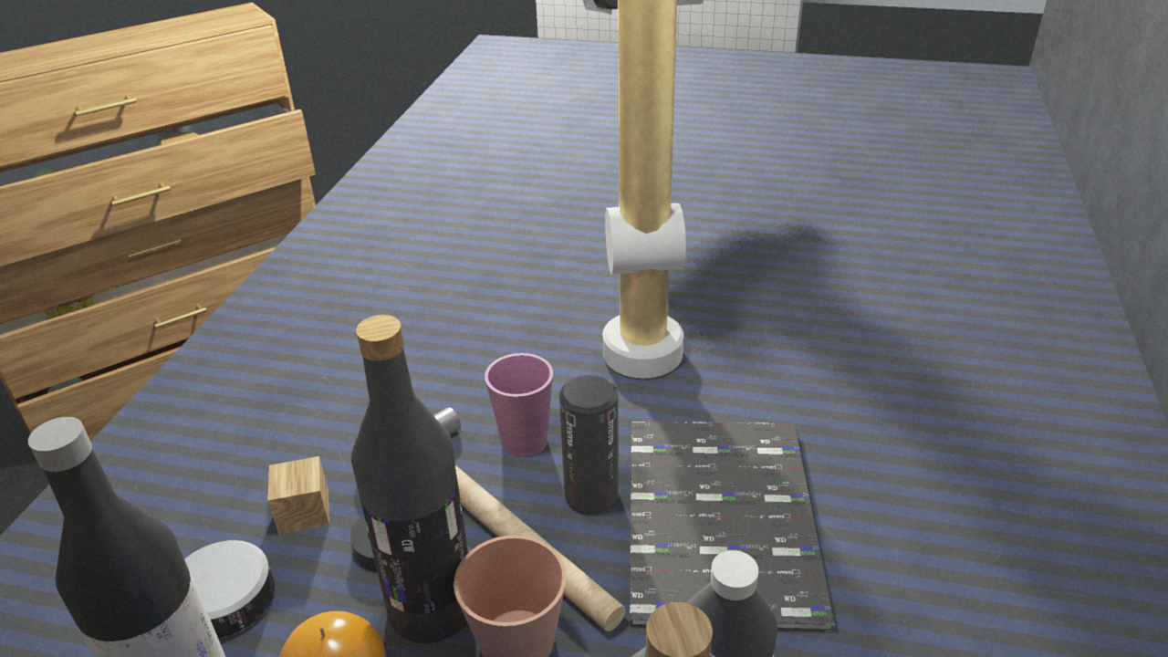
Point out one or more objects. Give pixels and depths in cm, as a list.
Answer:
- cup (521,410): 91.8 cm
- can (232,584): 80.0 cm

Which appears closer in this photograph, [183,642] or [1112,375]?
[183,642]

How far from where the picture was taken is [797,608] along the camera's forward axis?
2.613ft

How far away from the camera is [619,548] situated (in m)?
0.87

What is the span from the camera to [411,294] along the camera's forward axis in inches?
47.83

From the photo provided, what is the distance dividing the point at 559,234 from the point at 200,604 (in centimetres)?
77.0

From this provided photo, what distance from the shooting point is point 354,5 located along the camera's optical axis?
491.4 centimetres

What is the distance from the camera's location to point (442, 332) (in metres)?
1.15

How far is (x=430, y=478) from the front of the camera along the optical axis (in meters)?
0.69

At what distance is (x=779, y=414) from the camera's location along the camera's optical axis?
3.312 ft

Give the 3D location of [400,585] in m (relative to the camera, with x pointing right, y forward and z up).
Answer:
(-0.146, 0.747, -0.204)

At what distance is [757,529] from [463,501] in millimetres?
278

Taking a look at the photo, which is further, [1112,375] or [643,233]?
[1112,375]

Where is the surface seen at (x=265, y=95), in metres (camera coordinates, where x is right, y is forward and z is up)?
(-0.723, 2.128, 0.529)

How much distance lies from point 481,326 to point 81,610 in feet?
2.01

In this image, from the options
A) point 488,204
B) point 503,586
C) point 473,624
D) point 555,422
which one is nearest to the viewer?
point 473,624

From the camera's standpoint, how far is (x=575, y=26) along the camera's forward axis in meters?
2.02

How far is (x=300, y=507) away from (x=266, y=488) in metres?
0.08
